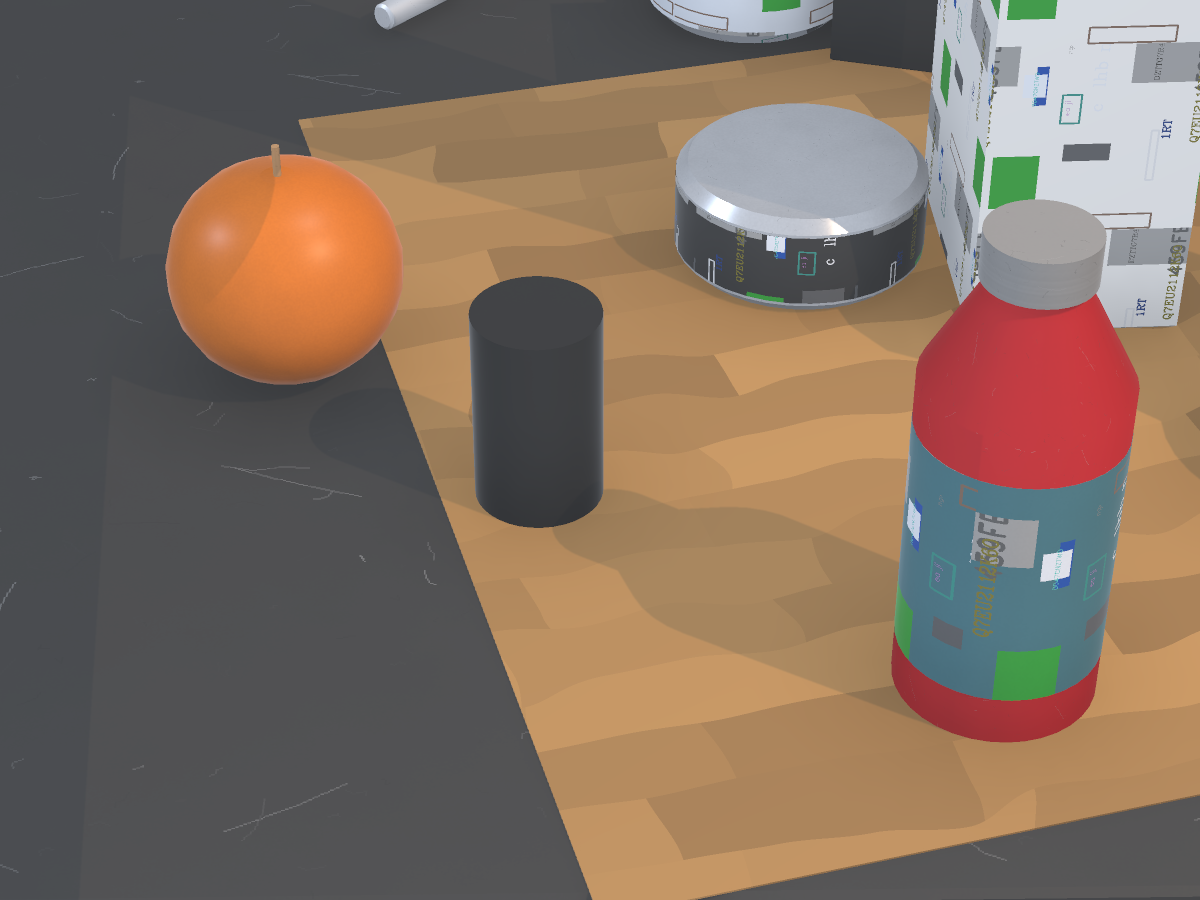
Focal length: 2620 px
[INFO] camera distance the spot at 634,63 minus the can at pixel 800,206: 15.4 cm
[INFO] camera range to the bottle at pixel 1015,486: 65.0 cm
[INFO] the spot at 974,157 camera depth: 83.6 cm
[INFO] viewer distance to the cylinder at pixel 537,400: 74.8 cm
